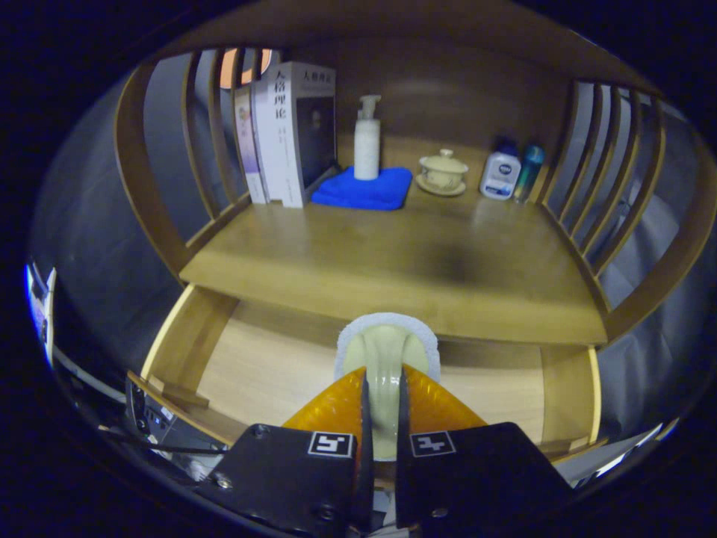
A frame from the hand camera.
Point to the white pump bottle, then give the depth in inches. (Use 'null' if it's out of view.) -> [367, 142], 13.7in
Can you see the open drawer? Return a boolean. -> True
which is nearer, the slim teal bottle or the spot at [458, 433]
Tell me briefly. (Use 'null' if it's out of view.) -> The spot at [458, 433] is in front.
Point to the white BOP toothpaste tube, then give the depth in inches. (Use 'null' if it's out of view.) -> null
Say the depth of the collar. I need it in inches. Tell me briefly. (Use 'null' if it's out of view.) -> null
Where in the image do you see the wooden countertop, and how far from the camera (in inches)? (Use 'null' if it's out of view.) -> [426, 253], 10.3in
